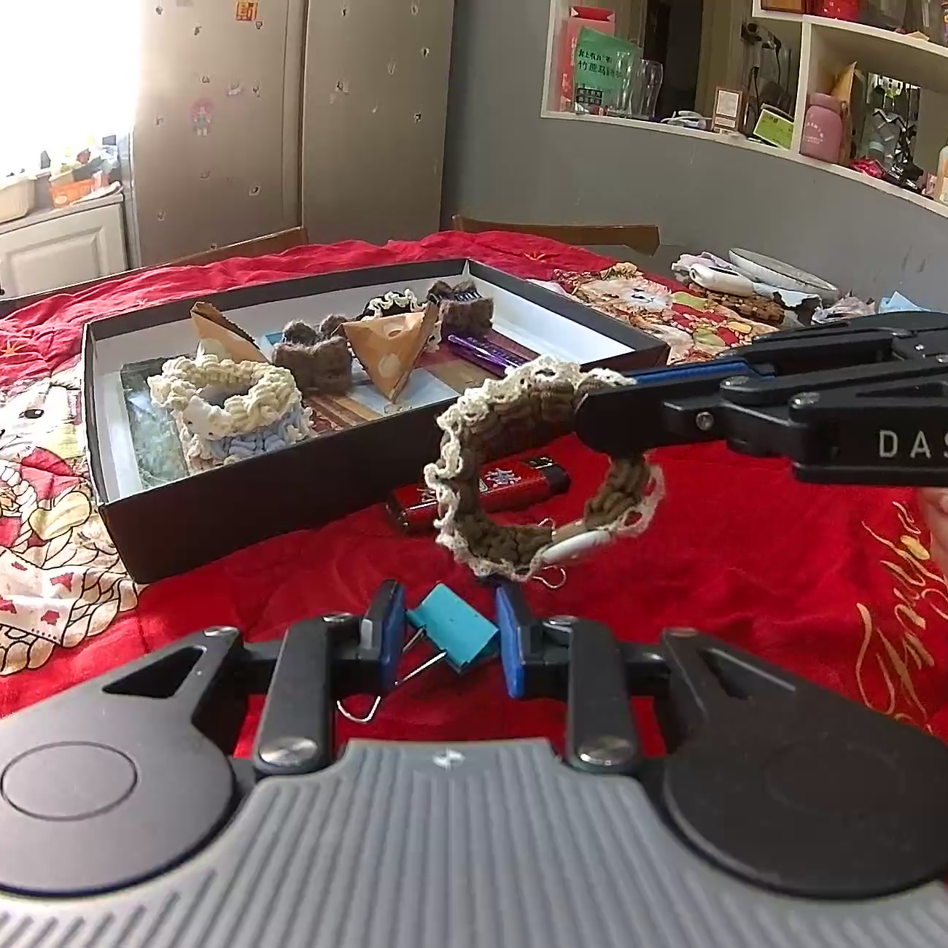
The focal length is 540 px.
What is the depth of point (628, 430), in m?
0.149
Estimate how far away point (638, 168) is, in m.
1.082
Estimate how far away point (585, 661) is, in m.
0.087
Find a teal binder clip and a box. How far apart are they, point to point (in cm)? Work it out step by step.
Teal binder clip: pixel (453, 633), depth ~ 15.0 cm
Box: pixel (383, 467), depth ~ 22.4 cm
Gap in the image plane ~ 5.5 cm
Depth gap = 22.4 - 15.0 = 7.4 cm
Distance = sqrt(gap in the image plane**2 + depth gap**2) = sqrt(5.5**2 + 7.4**2) = 9.2 cm
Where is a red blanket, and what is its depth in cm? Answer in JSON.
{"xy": [748, 584], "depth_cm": 19.7}
